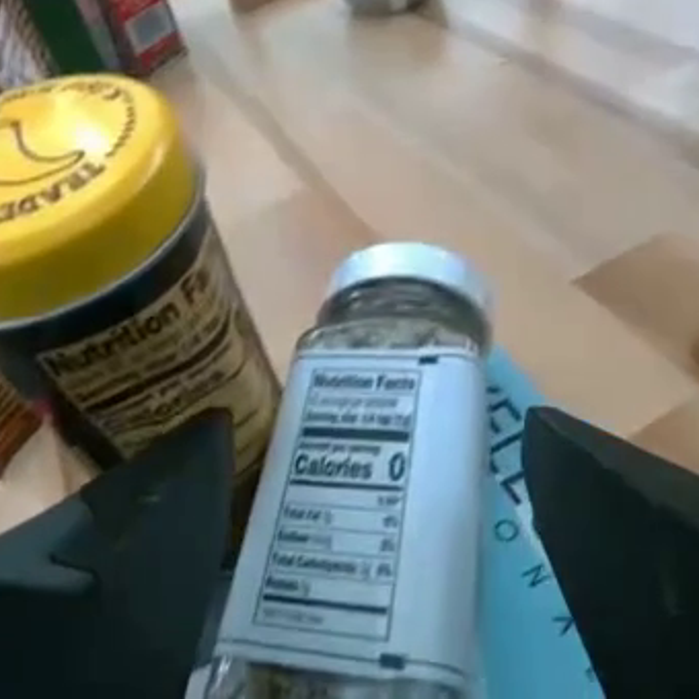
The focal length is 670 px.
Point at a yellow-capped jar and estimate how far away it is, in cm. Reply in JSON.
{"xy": [60, 247], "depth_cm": 8.7}
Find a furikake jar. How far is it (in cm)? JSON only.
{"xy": [369, 471], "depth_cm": 12.5}
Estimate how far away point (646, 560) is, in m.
0.073
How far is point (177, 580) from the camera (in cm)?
6.9
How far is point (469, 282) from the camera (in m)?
0.159
